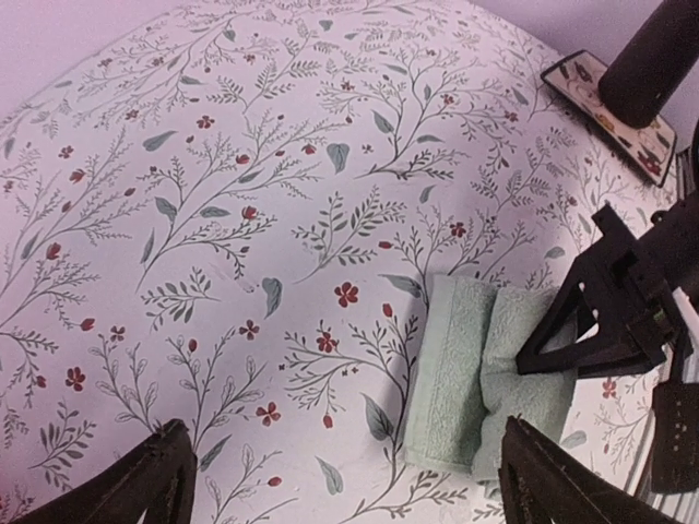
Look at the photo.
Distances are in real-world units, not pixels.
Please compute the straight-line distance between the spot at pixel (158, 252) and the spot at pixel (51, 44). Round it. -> 0.32 meters
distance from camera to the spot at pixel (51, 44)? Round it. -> 0.29 meters
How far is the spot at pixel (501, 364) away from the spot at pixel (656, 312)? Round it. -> 0.10 meters
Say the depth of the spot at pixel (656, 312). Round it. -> 0.13 meters
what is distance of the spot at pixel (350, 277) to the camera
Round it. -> 0.25 meters
